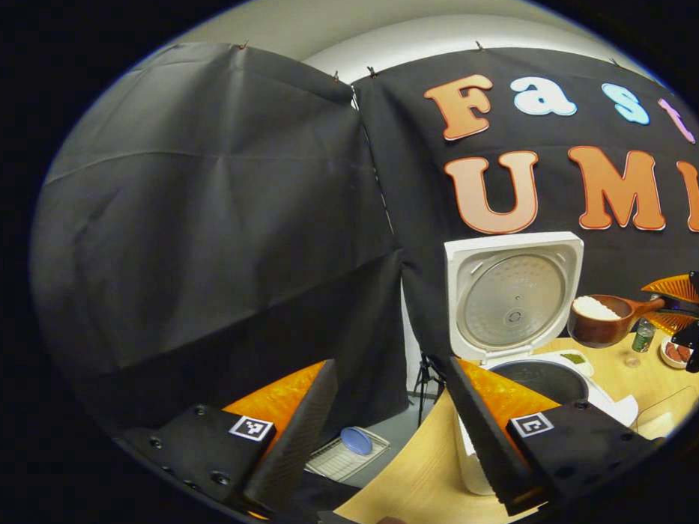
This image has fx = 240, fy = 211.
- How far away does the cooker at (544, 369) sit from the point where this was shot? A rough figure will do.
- 28 centimeters.
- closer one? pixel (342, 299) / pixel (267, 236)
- Pixel (267, 236).
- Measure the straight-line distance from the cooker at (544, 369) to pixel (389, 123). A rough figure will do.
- 114 centimeters.
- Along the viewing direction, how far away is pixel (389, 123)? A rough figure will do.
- 90 centimeters.
